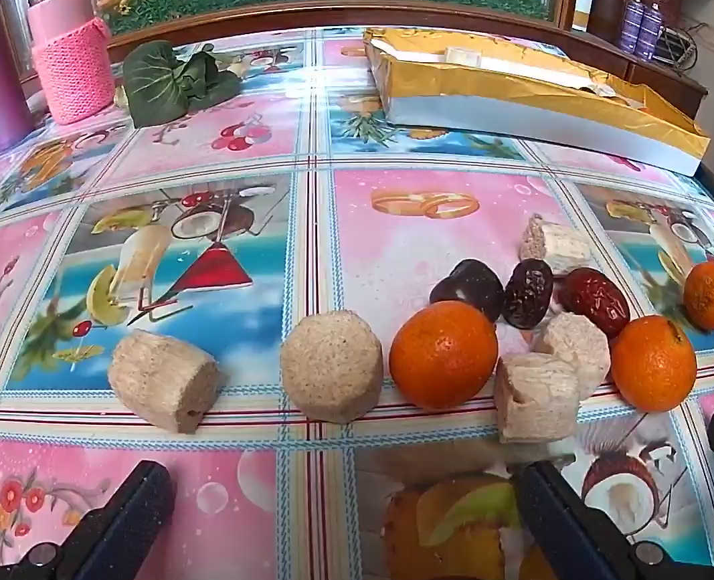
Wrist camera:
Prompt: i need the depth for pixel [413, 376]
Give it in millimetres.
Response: Maybe 108 mm.

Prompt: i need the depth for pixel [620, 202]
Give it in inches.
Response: Its depth is about 8.6 in.

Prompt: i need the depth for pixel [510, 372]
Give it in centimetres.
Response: It's 10.2 cm away.

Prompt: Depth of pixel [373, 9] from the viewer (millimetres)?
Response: Approximately 973 mm.

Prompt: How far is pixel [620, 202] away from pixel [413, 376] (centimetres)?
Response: About 20.3 cm apart.

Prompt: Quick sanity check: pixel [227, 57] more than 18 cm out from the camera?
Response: Yes.

